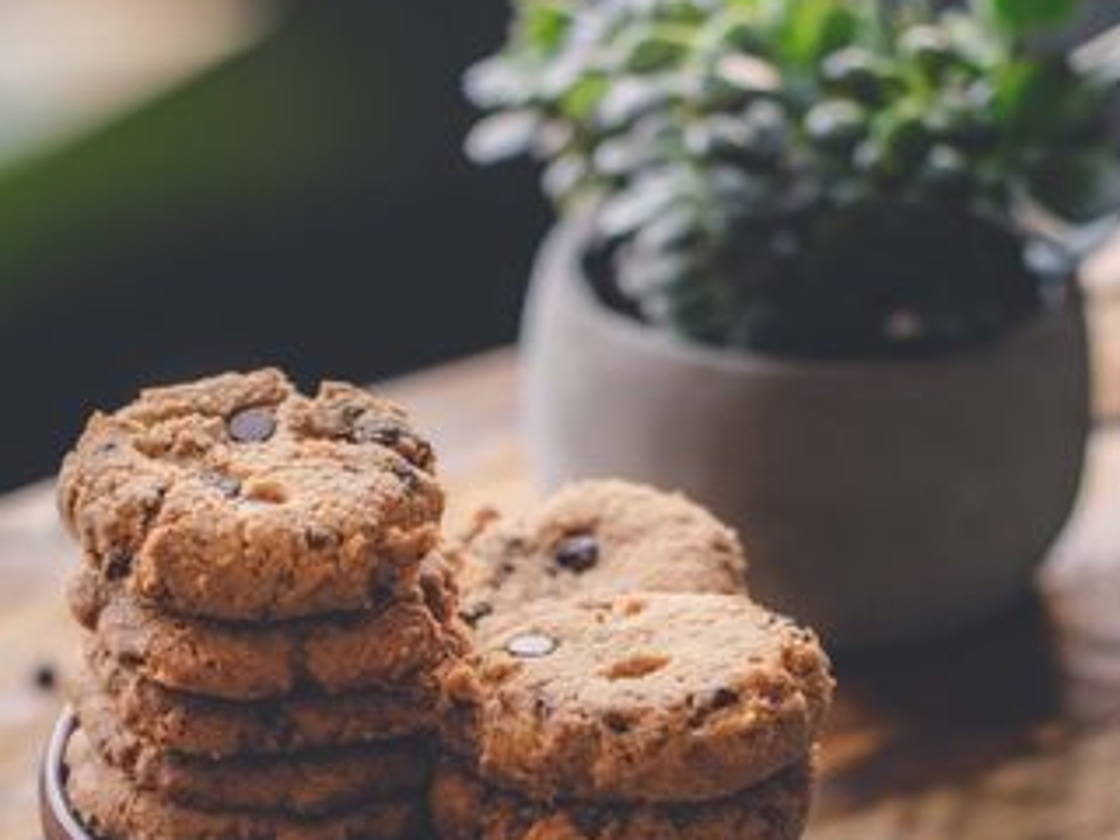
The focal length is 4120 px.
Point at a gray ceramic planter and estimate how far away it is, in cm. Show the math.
Location: (824, 453)
Edge pixels: (530, 376), (1069, 509)
Size in the image = √((1069 − 530)² + (509 − 376)²) = 555 px
Actual size ≈ 10.5 cm
Distance from the camera = focal length × actual size / size in the image = 4120 × 10.5 / 555 = 77.9 cm
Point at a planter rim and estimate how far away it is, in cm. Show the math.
Location: (796, 365)
Edge pixels: (586, 309), (1055, 330)
Size in the image = √((1055 − 586)² + (330 − 309)²) = 469 px
Actual size ≈ 9.2 cm
Distance from the camera = focal length × actual size / size in the image = 4120 × 9.2 / 469 = 80.8 cm
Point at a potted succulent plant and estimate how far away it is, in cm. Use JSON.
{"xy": [824, 260], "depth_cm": 76.8}
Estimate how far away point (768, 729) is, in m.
0.583
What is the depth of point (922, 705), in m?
0.795
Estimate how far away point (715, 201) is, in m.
0.769
